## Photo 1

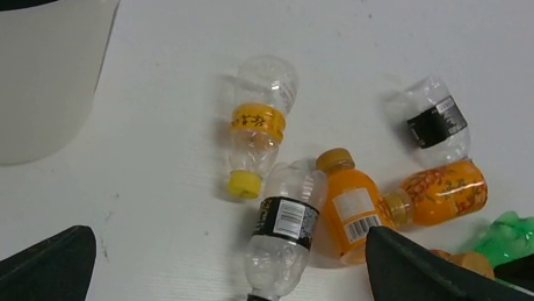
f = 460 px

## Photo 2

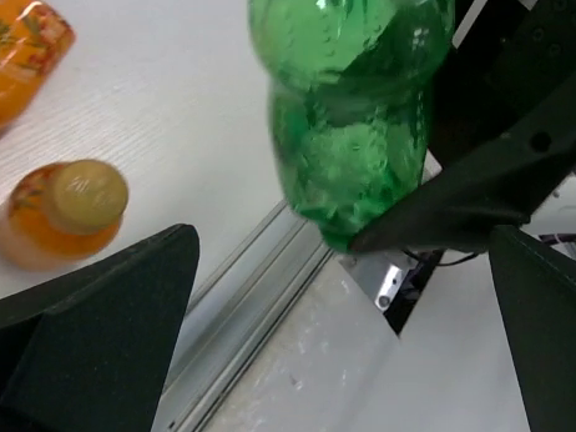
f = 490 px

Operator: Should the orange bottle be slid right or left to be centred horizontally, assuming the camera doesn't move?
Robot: right
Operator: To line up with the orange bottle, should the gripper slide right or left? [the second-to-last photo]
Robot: right
